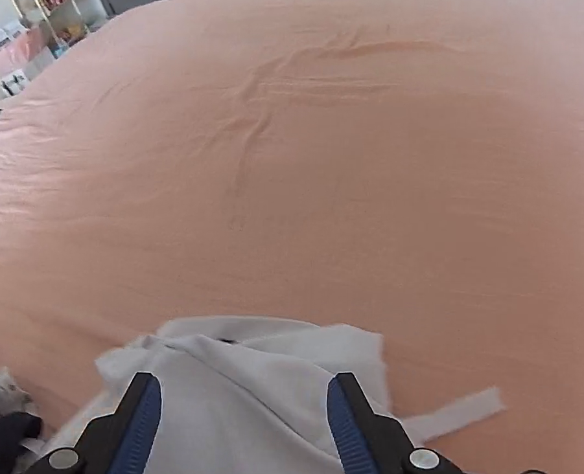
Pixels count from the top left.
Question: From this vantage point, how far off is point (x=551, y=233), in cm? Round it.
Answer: 27 cm.

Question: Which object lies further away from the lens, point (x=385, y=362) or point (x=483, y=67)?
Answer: Point (x=483, y=67).

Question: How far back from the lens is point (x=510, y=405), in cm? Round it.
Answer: 20 cm.

